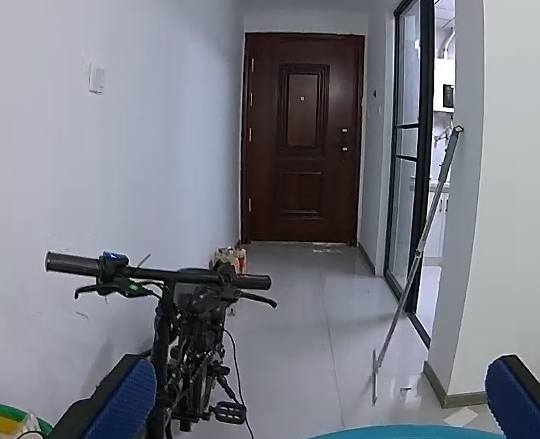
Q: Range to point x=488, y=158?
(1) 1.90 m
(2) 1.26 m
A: (2) 1.26 m
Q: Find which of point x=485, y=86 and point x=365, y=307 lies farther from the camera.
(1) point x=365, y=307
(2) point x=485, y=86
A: (1) point x=365, y=307
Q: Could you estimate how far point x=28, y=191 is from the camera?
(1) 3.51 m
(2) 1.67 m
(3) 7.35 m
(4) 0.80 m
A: (4) 0.80 m
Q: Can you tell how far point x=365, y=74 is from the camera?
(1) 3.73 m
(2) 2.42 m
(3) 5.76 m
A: (1) 3.73 m
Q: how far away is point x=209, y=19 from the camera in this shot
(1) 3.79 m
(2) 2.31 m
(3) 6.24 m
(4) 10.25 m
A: (2) 2.31 m
